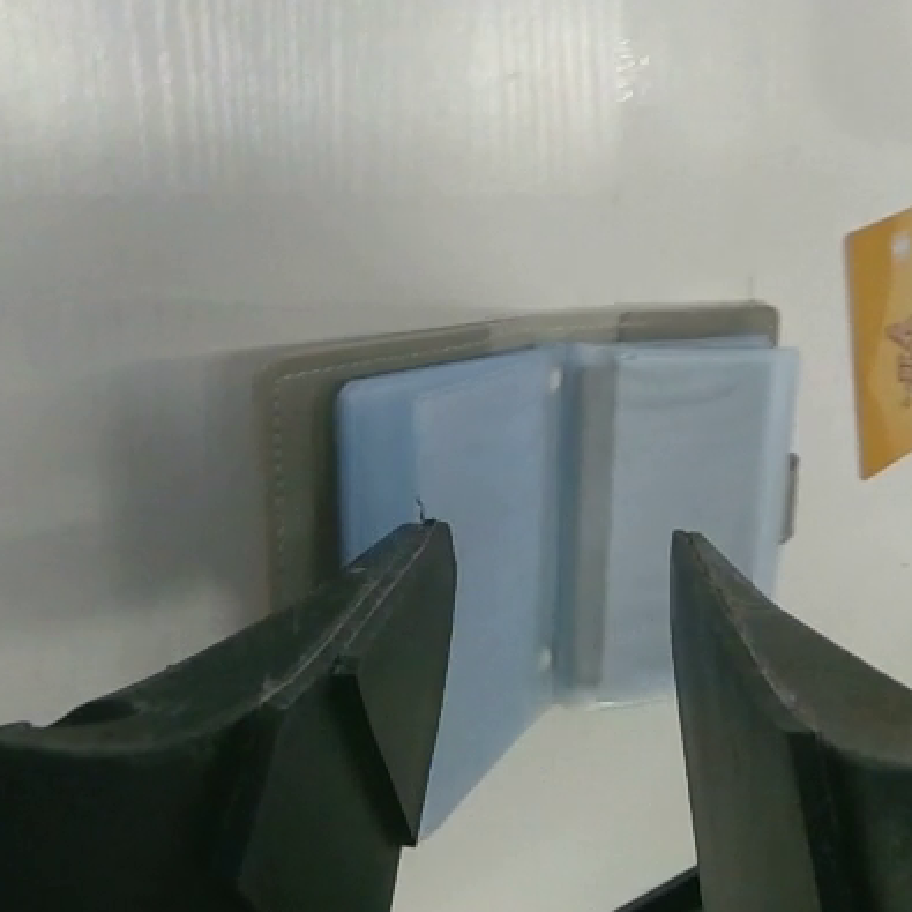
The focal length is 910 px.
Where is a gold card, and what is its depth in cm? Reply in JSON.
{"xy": [896, 255], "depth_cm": 28.9}
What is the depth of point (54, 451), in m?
0.160
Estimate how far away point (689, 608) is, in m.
0.114
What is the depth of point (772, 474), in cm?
24.4
